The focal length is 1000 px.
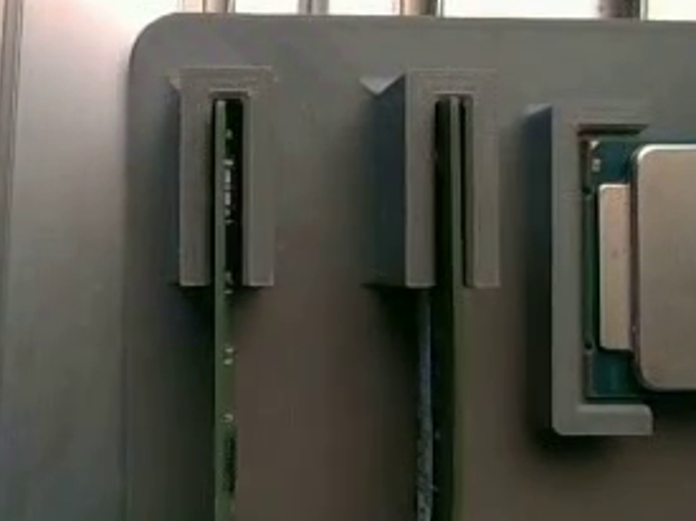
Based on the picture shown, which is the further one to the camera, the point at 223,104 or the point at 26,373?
the point at 26,373

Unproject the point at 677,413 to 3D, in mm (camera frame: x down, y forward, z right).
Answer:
(28, 195, 60)

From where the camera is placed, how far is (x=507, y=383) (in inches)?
7.42

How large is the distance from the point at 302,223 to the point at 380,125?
0.89 inches

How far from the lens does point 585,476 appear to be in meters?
0.191

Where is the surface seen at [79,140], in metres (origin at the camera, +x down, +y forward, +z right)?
(-0.023, 0.182, -0.050)

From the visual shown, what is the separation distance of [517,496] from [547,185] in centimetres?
5.7

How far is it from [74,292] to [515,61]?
0.303ft

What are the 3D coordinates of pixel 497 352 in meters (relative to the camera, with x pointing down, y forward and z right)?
(0.017, 0.188, 0.027)

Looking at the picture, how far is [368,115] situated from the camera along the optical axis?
0.186 m

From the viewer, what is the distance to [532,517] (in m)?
0.189

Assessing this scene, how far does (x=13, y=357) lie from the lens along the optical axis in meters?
0.179

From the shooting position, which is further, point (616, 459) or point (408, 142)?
point (616, 459)

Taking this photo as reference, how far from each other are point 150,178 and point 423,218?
0.171ft

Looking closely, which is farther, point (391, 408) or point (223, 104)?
point (391, 408)

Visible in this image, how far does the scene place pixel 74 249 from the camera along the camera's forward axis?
0.182 metres

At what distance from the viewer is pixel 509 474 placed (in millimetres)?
189

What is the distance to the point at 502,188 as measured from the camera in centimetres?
18.9

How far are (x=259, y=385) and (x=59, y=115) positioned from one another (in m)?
0.063

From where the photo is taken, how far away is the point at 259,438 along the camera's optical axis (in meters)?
0.181
